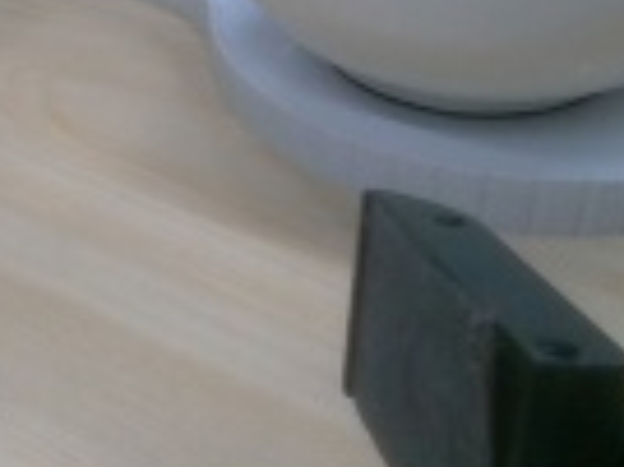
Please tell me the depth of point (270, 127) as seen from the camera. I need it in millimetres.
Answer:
Looks like 260 millimetres.
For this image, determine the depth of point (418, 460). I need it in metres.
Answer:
Close to 0.093 metres.
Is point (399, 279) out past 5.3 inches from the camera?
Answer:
No
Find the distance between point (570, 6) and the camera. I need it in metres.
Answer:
Close to 0.204 metres.
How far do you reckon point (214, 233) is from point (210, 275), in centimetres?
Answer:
Roughly 1.4 centimetres.
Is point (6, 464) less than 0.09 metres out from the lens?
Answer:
No
